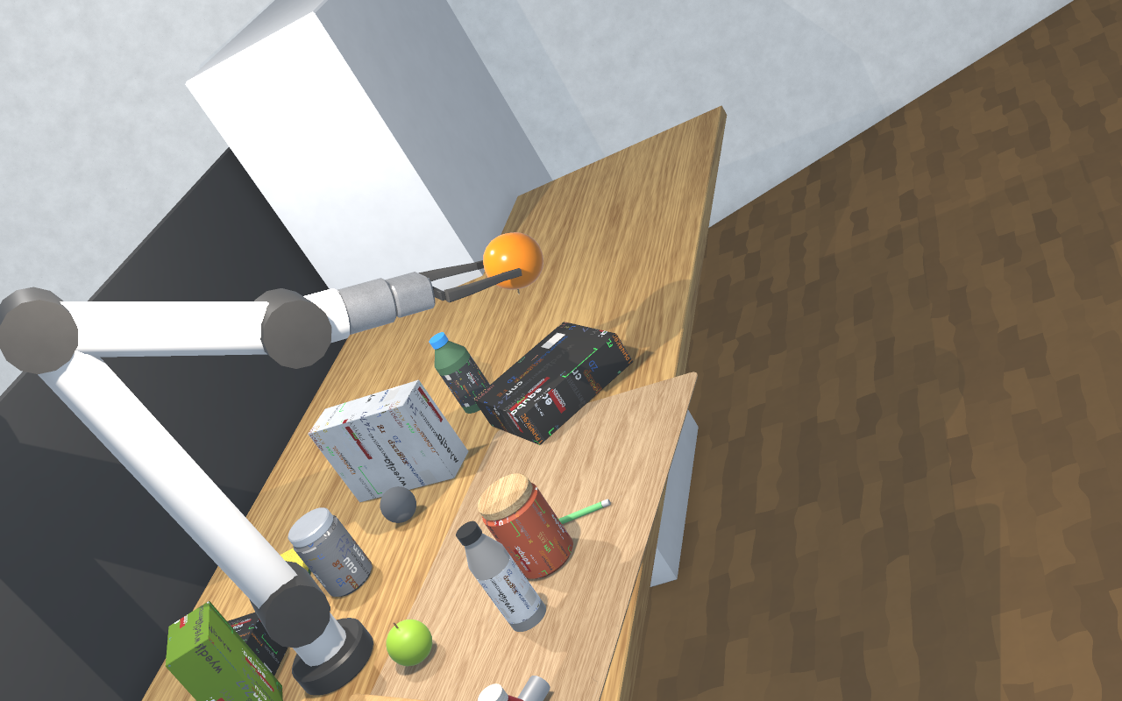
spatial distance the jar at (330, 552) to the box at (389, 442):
23 centimeters
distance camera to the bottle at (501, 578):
160 centimeters
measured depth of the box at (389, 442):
207 centimeters
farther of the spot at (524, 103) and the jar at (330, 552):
the spot at (524, 103)
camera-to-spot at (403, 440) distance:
206 centimeters
